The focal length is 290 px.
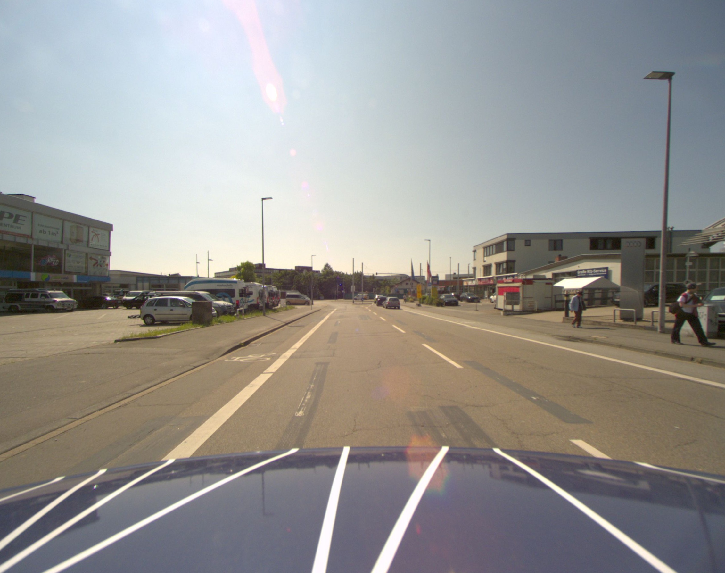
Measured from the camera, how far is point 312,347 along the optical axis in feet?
31.8

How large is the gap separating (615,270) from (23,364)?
38.6 meters

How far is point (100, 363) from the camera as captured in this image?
689 cm

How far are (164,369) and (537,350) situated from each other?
33.6 feet

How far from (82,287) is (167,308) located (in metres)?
29.8

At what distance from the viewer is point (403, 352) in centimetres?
857

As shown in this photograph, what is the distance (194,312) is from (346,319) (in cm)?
1048

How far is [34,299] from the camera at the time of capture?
25153mm

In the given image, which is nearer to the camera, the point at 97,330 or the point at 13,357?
the point at 13,357

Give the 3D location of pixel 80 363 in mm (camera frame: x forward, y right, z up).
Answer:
(6998, -7248, -1966)

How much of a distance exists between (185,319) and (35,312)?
23.6 m

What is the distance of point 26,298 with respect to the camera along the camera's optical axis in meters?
25.2

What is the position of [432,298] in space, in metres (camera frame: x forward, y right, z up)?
(40.83, 9.53, -1.77)

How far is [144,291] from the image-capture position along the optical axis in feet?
122

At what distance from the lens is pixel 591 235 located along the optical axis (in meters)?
48.2

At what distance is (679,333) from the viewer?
8926mm

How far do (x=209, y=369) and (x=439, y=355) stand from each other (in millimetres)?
6047

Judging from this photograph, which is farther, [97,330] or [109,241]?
[109,241]

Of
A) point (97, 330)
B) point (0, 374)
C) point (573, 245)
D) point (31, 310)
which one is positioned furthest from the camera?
point (573, 245)

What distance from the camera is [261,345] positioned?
10679mm

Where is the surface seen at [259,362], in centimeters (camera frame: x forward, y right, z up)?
(772, -282, -209)

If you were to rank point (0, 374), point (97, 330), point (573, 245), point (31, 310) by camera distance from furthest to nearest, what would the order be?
point (573, 245) > point (31, 310) > point (97, 330) > point (0, 374)

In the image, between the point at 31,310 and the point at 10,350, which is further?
the point at 31,310
